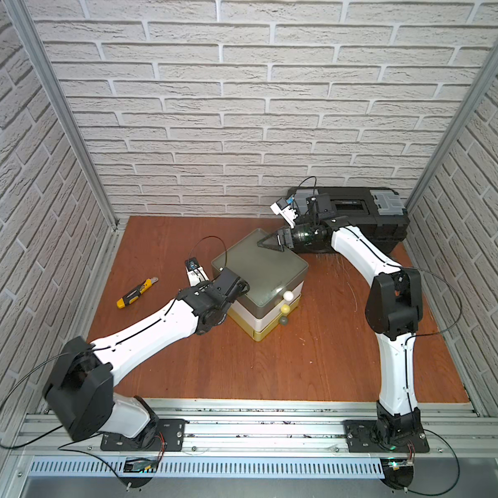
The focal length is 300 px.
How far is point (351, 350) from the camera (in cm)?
90.6
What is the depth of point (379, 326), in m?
0.603
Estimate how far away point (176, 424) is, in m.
0.768
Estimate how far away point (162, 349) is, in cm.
53.4
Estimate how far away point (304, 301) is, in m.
1.000
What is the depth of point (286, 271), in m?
0.827
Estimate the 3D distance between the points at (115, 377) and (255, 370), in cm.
51.7
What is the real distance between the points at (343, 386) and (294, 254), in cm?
39.2
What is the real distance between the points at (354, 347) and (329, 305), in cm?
15.2
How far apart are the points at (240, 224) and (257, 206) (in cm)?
10.0
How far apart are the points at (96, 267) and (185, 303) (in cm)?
73.1
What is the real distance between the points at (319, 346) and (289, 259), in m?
0.285
